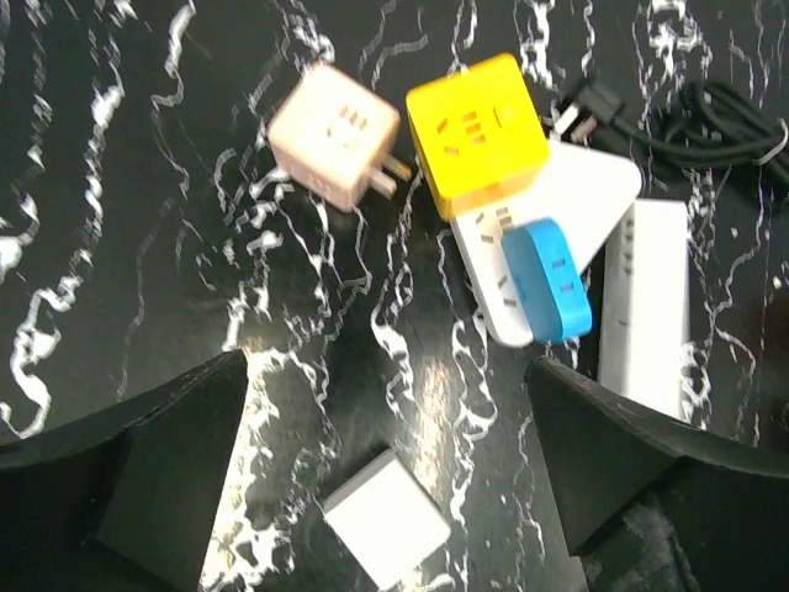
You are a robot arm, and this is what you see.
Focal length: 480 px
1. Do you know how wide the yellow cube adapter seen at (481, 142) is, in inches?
Somewhere near 2.4 in.
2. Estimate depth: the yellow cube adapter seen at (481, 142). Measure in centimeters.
The yellow cube adapter seen at (481, 142) sits about 23.8 cm away.
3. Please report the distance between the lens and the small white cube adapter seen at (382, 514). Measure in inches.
Around 10.9 in.
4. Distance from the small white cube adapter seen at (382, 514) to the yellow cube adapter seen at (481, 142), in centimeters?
Around 21.2 cm.
